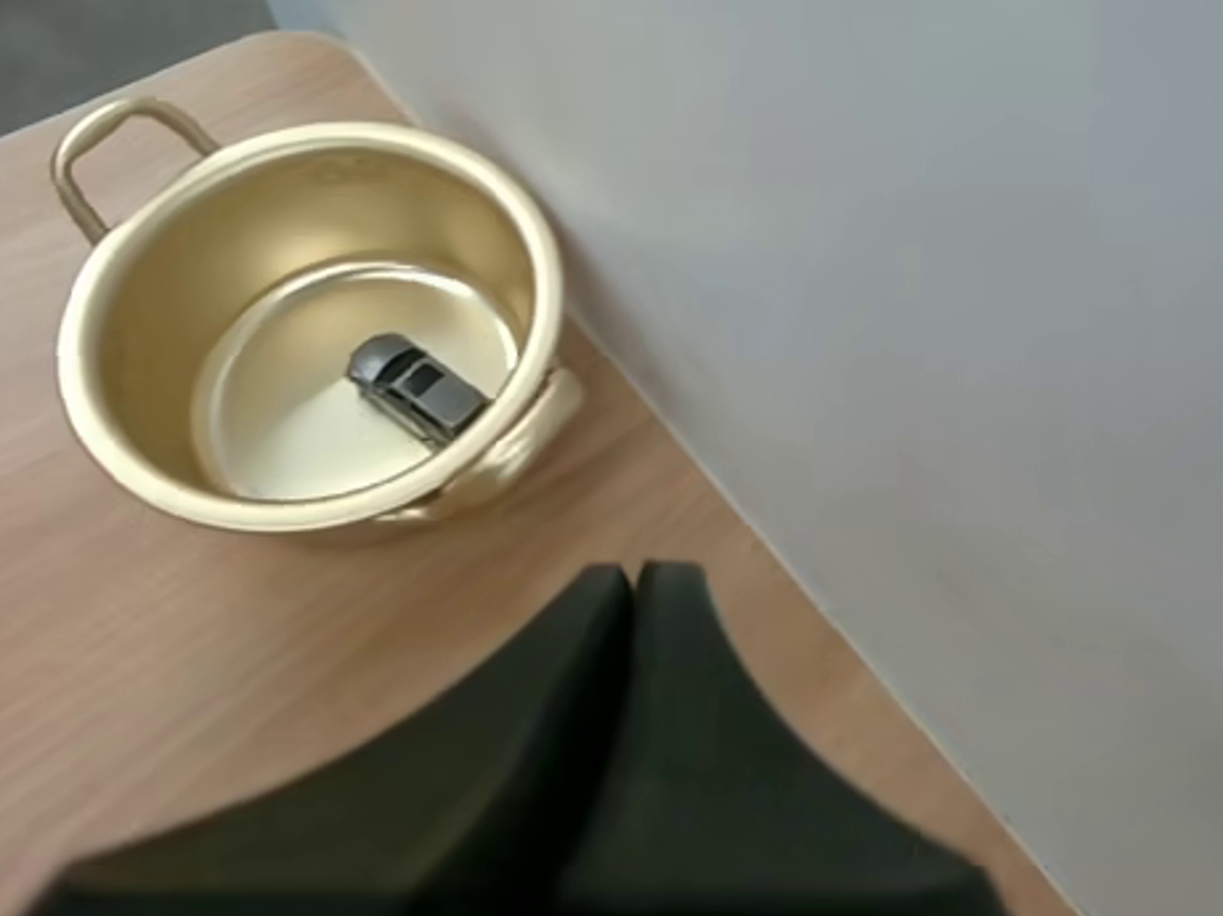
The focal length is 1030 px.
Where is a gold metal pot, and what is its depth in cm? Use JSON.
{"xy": [454, 224], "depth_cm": 40.2}
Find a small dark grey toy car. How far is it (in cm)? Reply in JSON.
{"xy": [415, 386], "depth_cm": 37.8}
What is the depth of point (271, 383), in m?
0.403
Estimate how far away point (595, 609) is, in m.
0.103
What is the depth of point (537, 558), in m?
0.382
